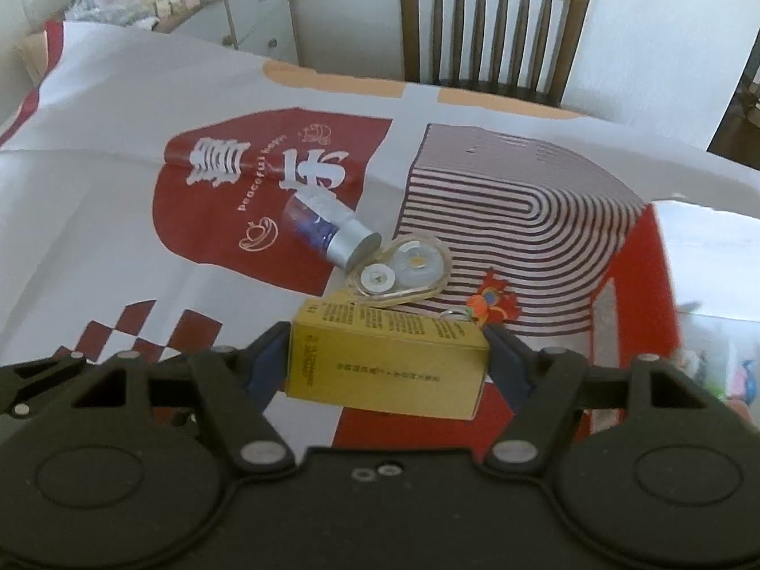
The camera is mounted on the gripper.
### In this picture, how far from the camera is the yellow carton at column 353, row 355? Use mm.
124 mm.

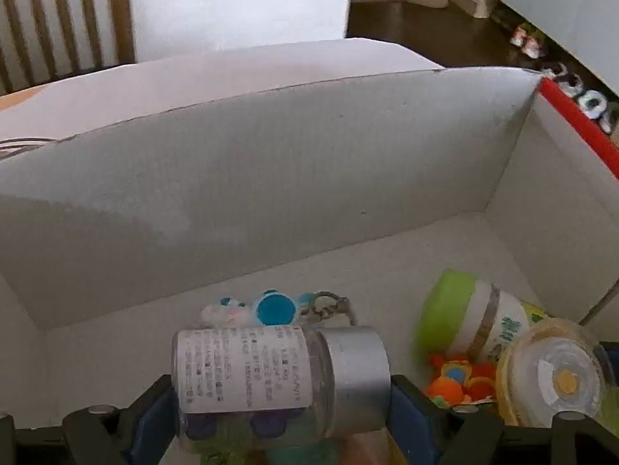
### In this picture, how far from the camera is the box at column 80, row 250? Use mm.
199 mm.

